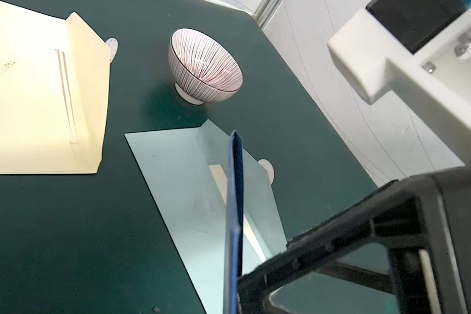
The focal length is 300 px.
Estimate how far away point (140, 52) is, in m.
0.434
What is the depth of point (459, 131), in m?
0.116
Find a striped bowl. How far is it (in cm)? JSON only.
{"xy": [209, 71], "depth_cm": 45.6}
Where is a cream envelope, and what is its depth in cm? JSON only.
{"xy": [26, 63], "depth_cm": 31.5}
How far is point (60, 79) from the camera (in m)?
0.329
